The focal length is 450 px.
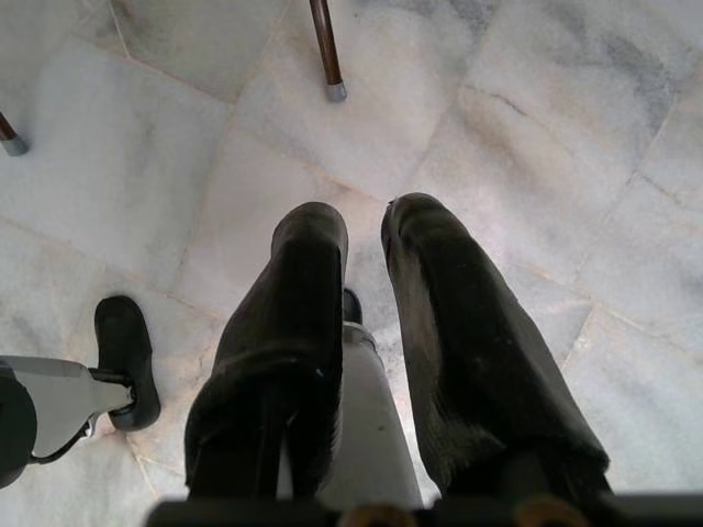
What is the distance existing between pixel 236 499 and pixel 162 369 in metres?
0.67

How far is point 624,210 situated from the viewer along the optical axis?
2.145 feet

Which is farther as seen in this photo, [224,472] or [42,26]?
[42,26]

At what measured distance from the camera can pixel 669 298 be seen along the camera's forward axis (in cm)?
66.0

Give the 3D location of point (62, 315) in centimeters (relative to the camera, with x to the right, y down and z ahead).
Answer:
(-43.8, 8.4, 66.5)

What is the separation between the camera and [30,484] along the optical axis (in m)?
0.68

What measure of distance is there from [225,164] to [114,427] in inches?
16.76

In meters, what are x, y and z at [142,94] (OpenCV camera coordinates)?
(-0.310, -0.245, 0.651)

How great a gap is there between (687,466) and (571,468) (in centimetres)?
80.8

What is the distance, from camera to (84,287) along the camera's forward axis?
2.174 feet

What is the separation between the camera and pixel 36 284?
2.174 feet

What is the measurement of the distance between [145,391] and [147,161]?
0.34 meters

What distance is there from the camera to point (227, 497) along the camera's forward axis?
67 millimetres

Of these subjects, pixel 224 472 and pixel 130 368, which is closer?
pixel 224 472

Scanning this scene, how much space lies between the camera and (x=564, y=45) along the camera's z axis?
2.112 ft

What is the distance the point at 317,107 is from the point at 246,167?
0.451ft

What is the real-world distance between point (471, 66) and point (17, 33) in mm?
672

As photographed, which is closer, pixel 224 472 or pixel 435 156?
pixel 224 472

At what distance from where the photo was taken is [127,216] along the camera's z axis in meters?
0.66

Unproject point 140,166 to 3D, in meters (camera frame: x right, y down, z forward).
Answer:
(-0.314, -0.139, 0.654)

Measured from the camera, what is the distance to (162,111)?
65.1 centimetres
